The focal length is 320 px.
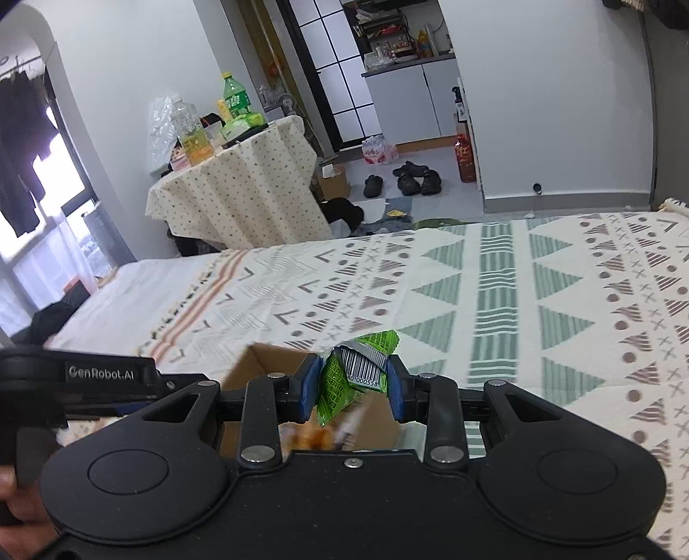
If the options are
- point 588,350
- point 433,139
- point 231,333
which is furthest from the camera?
point 433,139

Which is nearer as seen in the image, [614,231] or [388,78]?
[614,231]

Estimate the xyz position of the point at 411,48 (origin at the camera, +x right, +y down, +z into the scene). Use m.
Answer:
(0.485, -1.957, 2.138)

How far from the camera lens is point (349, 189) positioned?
2.12m

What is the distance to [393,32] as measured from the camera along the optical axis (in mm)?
2205

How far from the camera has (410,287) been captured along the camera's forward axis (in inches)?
18.53

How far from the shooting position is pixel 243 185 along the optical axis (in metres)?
0.85

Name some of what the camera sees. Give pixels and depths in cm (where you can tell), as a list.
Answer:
- green snack packet (353,371): 12.6 cm
- box (259,371)
- bedspread (517,293): 38.0 cm
- cloth-covered round table (241,190): 84.9 cm

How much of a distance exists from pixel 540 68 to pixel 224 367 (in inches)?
58.38

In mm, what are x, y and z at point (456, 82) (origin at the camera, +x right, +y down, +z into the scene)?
(788, -1524, 2018)

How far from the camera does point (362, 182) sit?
2212 millimetres

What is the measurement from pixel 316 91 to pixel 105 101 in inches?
87.85

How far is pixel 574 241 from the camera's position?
0.41m

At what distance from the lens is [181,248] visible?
1.35m

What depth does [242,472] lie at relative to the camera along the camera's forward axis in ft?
0.17

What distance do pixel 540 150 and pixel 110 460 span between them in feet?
5.15

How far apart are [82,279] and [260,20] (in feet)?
9.70

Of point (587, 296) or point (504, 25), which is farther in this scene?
point (504, 25)
